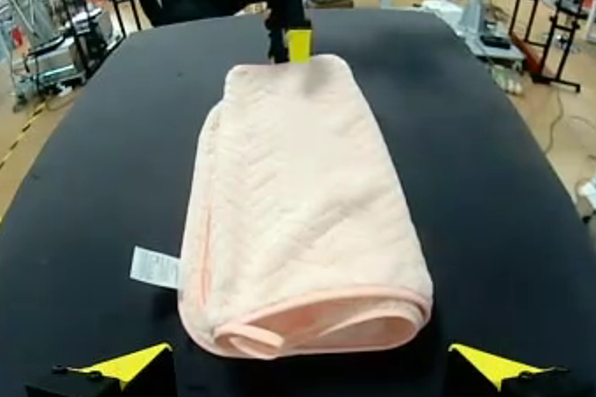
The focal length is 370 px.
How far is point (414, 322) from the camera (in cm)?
22.8
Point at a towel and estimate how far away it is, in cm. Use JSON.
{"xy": [298, 215], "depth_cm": 28.1}
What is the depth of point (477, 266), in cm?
29.7
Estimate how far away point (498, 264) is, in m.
0.296
